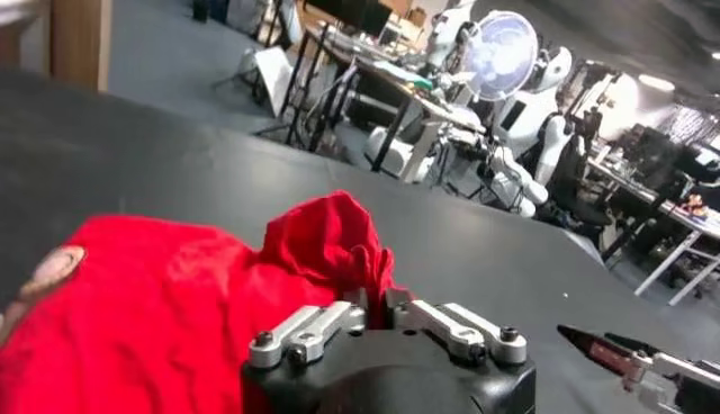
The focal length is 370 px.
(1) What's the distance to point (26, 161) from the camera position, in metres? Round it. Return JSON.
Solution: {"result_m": 0.32}
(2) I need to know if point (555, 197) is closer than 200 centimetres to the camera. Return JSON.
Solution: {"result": false}
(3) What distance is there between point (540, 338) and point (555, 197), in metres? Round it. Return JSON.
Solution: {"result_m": 2.70}
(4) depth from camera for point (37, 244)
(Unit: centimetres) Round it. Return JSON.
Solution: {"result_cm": 26}
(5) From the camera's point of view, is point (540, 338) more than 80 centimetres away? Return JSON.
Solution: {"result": false}
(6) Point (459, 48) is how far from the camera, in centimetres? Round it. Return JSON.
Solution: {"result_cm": 277}
